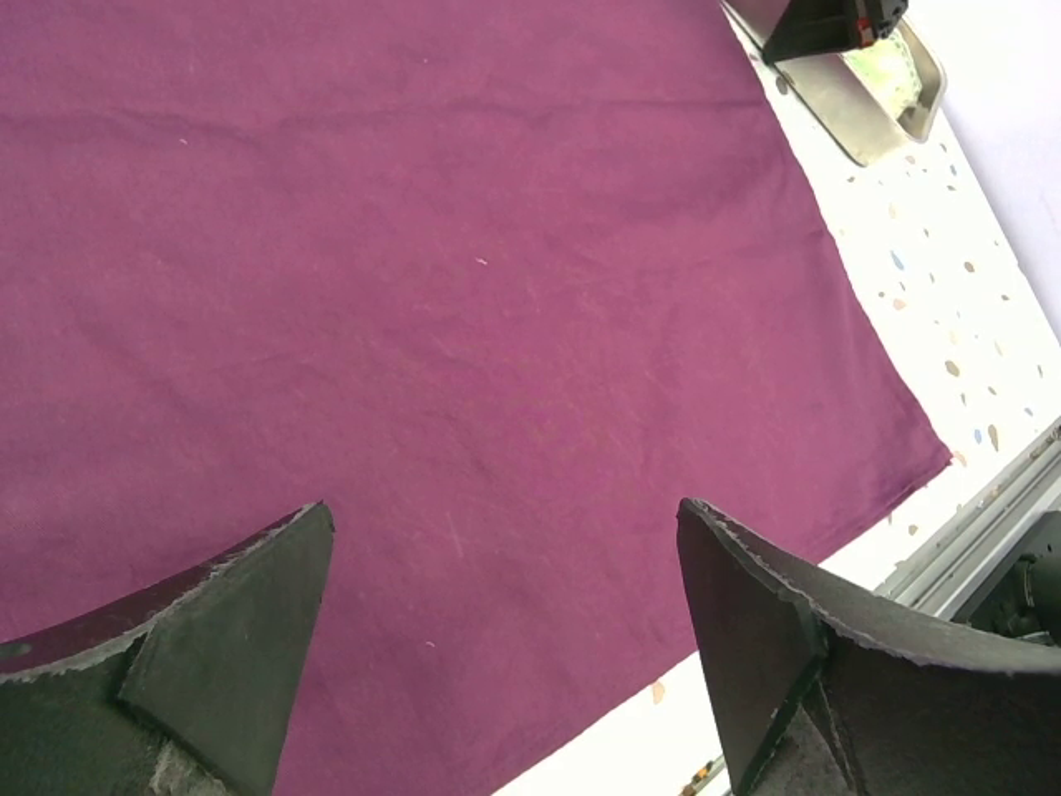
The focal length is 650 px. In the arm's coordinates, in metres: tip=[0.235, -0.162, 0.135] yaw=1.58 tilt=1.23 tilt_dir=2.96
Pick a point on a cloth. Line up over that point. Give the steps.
Cloth: at (476, 274)
Going straight down, the gripper lands at: (368, 560)
Error right in the picture ≈ 0.039 m
Error up in the picture ≈ 0.138 m
Picture right, in the arm's axes = (cos(yaw), sin(yaw)) = (cos(1.58), sin(1.58)) = (-0.009, 1.000)
Picture up, in the arm's axes = (-sin(yaw), cos(yaw)) = (-1.000, -0.009)
Move = error right × picture right + error up × picture up = 0.039 × (-0.009, 1.000) + 0.138 × (-1.000, -0.009) = (-0.138, 0.038) m
New position = tip + move = (0.235, -0.162) + (-0.138, 0.038) = (0.097, -0.124) m
Distance to move = √((-0.138)² + 0.038²) = 0.143 m
Lined up already (within 0.02 m)? 0.143 ≥ 0.02, so no
